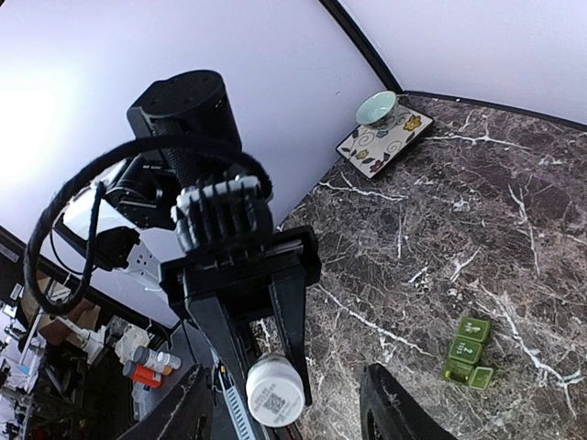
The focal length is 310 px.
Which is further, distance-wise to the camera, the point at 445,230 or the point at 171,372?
the point at 171,372

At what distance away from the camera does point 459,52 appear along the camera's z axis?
0.524 m

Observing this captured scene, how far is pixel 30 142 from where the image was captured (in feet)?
1.852

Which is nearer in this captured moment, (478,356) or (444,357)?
(478,356)

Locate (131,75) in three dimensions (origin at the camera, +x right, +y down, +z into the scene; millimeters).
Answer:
(-350, -332, 608)

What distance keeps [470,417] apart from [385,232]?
0.361 metres

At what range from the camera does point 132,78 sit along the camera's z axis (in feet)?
2.007

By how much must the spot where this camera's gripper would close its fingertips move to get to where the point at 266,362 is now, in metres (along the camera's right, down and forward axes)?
(-0.009, 0.017, 0.048)

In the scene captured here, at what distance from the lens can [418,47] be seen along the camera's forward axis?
614 millimetres

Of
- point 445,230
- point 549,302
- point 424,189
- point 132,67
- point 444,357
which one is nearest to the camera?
point 549,302

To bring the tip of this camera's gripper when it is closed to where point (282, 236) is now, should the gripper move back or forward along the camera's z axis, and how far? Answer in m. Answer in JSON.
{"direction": "forward", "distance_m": 0.098}

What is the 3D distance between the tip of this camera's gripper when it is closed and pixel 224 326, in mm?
76

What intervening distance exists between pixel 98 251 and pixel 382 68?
82.8 cm

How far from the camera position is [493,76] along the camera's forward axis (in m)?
0.494

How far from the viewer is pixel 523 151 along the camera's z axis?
1.423 ft

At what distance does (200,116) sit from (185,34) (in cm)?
59.8

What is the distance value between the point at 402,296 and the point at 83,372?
3.875 metres

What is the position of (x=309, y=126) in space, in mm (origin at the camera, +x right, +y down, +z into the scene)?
(66, -251, 815)

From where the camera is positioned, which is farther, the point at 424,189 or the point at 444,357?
the point at 424,189

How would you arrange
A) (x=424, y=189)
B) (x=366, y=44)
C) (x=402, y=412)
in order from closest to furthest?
1. (x=402, y=412)
2. (x=424, y=189)
3. (x=366, y=44)

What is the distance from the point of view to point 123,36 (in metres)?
0.564

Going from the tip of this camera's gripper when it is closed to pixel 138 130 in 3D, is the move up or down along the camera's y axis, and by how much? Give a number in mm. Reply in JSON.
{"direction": "up", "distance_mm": 116}

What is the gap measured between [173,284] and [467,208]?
0.476 m

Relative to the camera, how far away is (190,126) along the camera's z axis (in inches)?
7.07

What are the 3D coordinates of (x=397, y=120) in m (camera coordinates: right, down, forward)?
(0.278, -0.247, 0.715)

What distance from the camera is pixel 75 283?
0.720 m

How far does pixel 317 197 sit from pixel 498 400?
607 millimetres
